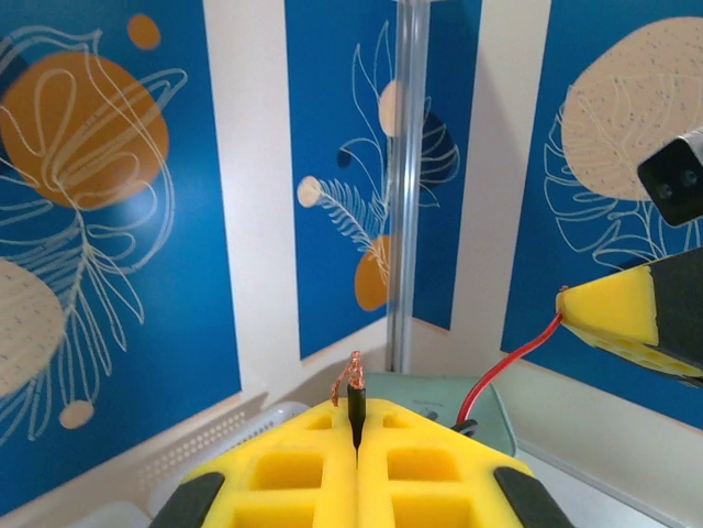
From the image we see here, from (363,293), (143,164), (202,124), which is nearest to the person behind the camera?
(143,164)

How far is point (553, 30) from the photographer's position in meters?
0.64

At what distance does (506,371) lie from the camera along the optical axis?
830 millimetres

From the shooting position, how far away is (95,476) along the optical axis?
1.832ft

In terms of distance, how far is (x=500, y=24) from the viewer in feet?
2.26

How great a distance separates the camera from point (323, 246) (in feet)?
2.52

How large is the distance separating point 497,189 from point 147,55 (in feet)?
1.87

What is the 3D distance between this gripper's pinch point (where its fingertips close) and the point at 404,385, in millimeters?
719

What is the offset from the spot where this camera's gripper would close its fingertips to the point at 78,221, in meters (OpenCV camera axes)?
(-0.305, -0.081, 0.381)

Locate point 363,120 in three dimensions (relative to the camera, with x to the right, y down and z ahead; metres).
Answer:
(0.019, -0.252, 0.762)

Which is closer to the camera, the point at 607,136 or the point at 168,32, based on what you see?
the point at 168,32

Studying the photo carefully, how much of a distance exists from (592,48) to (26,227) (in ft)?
2.46

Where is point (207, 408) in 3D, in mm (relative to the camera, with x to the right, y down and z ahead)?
(-225, 224, 666)

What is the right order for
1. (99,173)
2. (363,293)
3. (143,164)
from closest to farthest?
1. (99,173)
2. (143,164)
3. (363,293)

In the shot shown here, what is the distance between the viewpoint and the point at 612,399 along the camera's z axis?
0.71 meters

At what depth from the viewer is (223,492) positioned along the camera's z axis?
0.06m

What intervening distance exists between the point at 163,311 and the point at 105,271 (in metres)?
0.10

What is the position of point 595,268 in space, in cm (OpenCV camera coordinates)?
(38.5, 0.9, 67.7)

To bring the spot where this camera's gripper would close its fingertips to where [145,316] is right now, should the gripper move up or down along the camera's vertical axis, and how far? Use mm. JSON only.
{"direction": "down", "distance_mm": 33}

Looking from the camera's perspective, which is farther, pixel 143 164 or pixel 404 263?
pixel 404 263

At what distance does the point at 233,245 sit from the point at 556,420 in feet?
2.12

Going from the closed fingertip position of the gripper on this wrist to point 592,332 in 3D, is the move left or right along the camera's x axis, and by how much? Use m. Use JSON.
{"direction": "right", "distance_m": 0.109}

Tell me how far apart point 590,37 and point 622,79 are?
77 mm

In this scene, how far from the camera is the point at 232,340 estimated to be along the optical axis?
669 mm

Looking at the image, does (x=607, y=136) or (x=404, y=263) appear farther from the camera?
(x=404, y=263)

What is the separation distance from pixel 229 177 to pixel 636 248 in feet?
1.97

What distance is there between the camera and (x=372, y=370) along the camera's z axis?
988mm
